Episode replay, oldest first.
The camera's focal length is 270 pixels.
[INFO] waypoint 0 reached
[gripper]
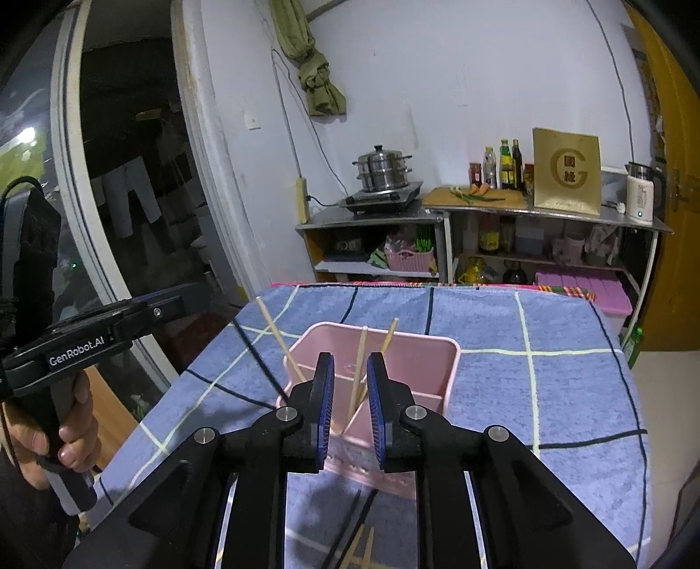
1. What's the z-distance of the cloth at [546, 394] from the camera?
approx. 0.257m
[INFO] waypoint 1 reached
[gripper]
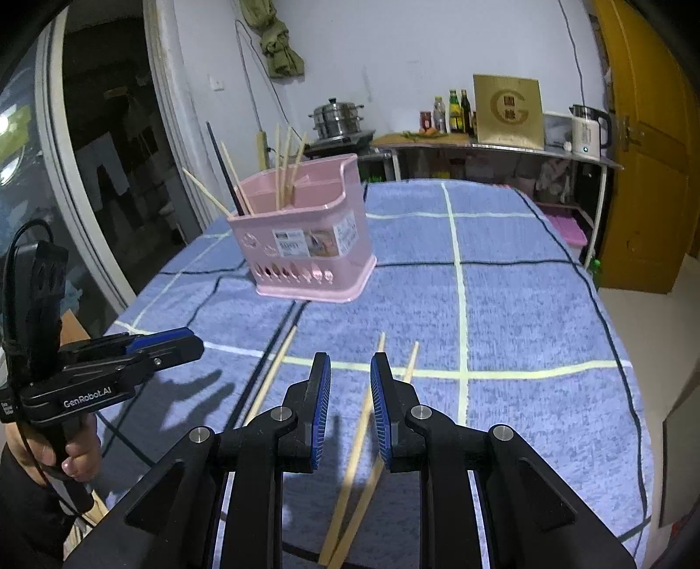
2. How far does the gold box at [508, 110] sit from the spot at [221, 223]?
approx. 1.113m
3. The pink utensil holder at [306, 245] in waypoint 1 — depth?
approx. 0.267m
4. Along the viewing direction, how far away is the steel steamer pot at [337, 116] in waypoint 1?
approx. 1.145m
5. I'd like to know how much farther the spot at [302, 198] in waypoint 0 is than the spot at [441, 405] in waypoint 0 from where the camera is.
approx. 1.128m
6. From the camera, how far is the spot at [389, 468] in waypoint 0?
approx. 0.066m
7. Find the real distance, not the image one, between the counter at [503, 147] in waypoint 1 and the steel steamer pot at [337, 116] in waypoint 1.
approx. 0.807m
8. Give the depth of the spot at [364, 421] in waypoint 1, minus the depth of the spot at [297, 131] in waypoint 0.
-1.077m
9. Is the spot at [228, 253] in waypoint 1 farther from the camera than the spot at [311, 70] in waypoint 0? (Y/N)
N
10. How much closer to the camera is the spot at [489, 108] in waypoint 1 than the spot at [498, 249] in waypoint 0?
0.469m
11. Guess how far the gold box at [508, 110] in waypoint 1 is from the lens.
approx. 0.735m
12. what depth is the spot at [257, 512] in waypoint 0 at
approx. 0.040m
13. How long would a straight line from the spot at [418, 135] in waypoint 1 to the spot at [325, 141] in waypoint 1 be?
approx. 0.450m
